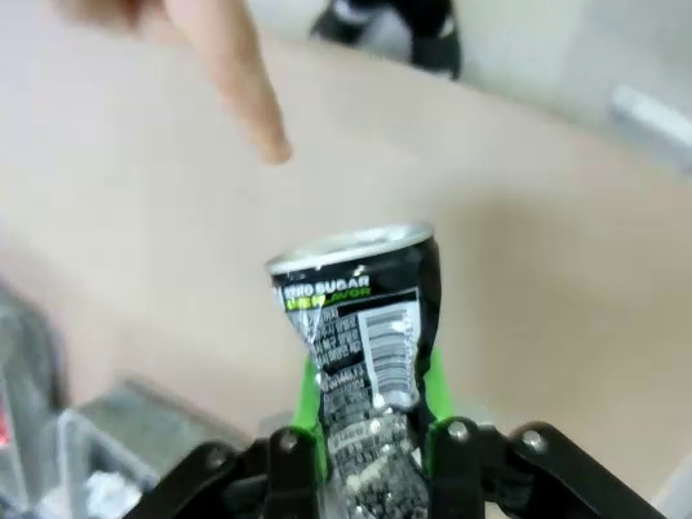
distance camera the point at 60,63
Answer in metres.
Roughly 0.318 m.
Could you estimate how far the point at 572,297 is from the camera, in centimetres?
Close to 23.0 cm.
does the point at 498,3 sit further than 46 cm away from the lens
Yep
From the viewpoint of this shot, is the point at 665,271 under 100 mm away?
Nope
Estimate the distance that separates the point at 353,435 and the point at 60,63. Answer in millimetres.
It's about 375 mm.
